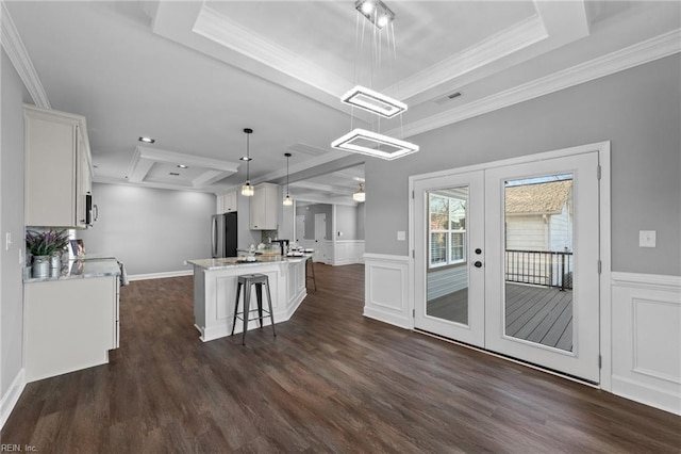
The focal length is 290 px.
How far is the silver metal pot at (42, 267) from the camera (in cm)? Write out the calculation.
Edges: (42, 255), (42, 278)
True size ~ 20.5 cm
Size in the image = 278 - 255 = 23 px
Depth = focal length * true size / size in the image = 290 * 20.5 / 23 = 258.5 cm
